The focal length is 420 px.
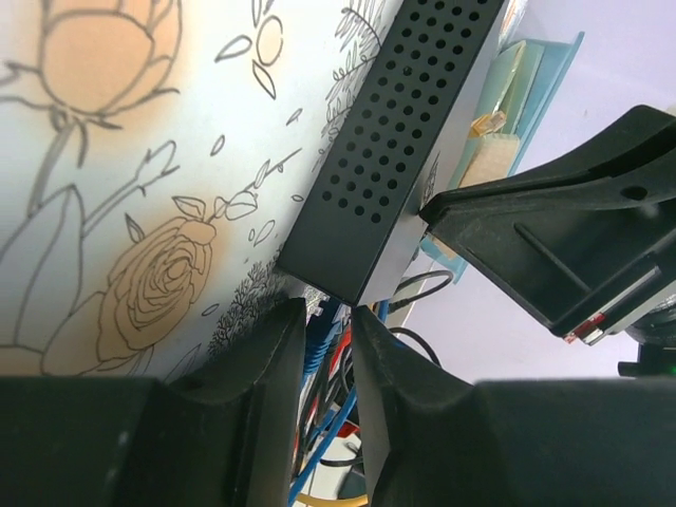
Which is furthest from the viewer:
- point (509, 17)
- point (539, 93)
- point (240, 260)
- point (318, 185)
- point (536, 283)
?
point (539, 93)

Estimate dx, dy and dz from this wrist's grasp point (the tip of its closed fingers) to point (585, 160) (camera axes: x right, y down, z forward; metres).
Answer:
(0.117, -0.062, 0.036)

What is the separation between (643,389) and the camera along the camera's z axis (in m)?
0.03

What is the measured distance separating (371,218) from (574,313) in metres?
0.12

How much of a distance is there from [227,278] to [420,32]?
0.278 ft

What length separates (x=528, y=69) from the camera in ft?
1.66

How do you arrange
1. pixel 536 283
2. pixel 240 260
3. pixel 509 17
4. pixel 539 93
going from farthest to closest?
pixel 539 93, pixel 509 17, pixel 536 283, pixel 240 260

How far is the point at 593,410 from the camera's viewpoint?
0.03m

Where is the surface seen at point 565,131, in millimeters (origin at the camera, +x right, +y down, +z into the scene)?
(386, -206, 671)

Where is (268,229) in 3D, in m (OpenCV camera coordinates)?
(-0.015, -0.007, 0.102)

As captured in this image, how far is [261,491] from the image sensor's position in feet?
0.23

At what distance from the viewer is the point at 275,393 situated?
7.4 cm

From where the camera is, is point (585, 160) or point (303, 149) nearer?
point (303, 149)

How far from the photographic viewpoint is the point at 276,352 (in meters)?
0.09

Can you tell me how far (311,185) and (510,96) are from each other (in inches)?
19.32

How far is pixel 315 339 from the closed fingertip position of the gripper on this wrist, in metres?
0.01

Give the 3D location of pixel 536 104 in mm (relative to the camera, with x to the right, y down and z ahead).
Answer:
(255, -189, 507)

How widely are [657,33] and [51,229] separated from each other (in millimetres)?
800

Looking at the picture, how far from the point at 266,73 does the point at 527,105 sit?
534mm

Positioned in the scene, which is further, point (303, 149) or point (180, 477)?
point (303, 149)

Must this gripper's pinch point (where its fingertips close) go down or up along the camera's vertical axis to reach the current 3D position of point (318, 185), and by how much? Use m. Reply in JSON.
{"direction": "up", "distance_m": 0.038}

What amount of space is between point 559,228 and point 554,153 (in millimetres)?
620

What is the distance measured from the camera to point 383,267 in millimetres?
128

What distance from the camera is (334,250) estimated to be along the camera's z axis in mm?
114

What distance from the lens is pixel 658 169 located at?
0.17 m

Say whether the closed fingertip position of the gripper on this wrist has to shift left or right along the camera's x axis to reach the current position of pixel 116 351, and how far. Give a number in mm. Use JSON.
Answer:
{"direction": "left", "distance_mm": 33}

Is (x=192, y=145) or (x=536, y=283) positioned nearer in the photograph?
(x=192, y=145)
